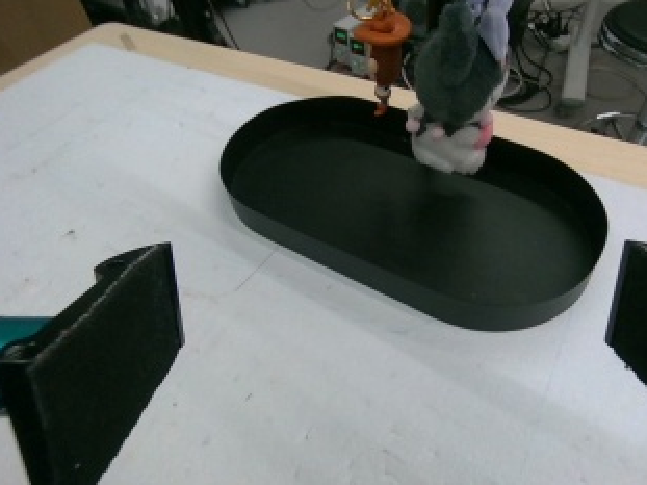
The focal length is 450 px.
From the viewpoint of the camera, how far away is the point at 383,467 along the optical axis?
0.23m

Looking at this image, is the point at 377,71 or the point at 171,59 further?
the point at 171,59

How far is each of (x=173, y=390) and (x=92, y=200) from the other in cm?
21.1

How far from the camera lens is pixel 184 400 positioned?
0.27 meters

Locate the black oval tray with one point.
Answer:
(529,294)

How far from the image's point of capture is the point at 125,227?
1.225ft

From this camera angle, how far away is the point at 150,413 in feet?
0.88

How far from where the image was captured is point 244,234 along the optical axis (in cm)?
35.5

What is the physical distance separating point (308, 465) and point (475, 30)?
0.25m

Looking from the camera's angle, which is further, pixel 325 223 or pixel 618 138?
pixel 618 138

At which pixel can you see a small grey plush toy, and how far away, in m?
[452,86], 0.271 m

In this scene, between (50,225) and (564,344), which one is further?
(50,225)

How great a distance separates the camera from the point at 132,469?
0.817ft

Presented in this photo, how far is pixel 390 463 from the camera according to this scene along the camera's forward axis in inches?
9.20

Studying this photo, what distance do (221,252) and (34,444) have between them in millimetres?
291

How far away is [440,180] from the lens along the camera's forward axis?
365mm

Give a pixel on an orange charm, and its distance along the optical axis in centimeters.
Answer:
(383, 40), 28.7 centimeters

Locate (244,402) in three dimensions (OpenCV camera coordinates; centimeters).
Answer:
(-4.6, 9.3, 26.6)

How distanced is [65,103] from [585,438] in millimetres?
592

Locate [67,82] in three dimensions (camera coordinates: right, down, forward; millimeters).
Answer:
(-315, -198, 568)
